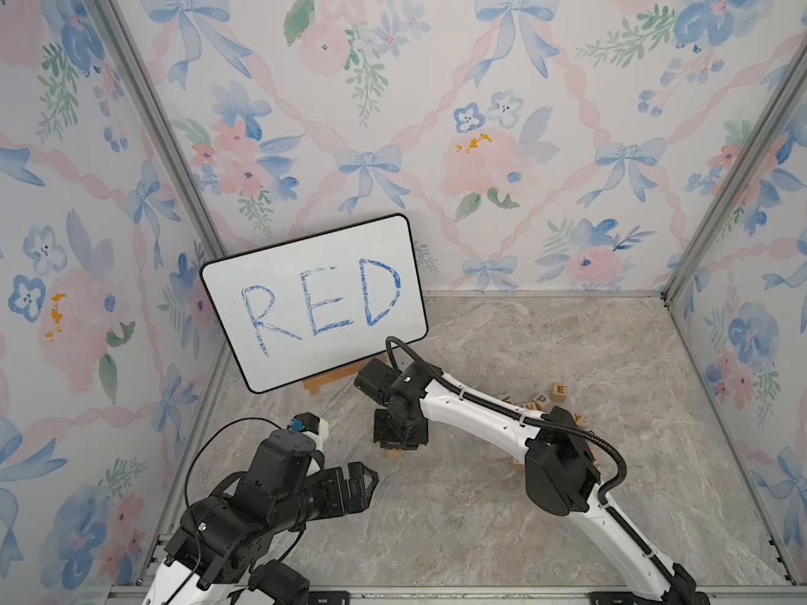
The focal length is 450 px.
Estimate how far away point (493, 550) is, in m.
0.830
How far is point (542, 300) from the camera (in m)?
1.233
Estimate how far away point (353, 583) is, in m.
0.795
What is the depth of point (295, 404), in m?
1.021
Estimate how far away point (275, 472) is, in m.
0.510
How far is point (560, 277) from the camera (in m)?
1.239
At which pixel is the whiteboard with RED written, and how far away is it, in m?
(308, 306), 0.942 m
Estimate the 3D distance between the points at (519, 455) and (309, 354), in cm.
52.7
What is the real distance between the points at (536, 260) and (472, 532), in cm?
69.8
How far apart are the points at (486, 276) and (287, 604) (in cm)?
88.5
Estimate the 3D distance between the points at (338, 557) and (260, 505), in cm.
37.1
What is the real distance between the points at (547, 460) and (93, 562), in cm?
74.8
